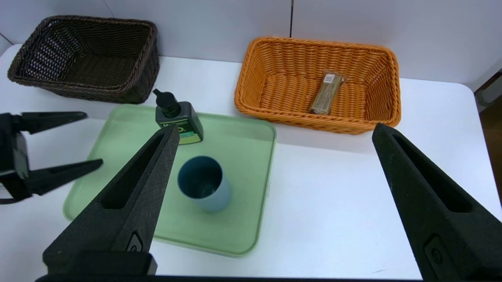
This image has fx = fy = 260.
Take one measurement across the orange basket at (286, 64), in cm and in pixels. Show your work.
True size ~ 29.8 cm
Edges: (238, 79), (399, 92)
Size in pixels = sqrt((399 - 238)**2 + (92 - 79)**2) = 162 px
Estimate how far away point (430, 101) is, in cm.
54.9
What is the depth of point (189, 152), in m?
0.53
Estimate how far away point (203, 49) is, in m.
0.63
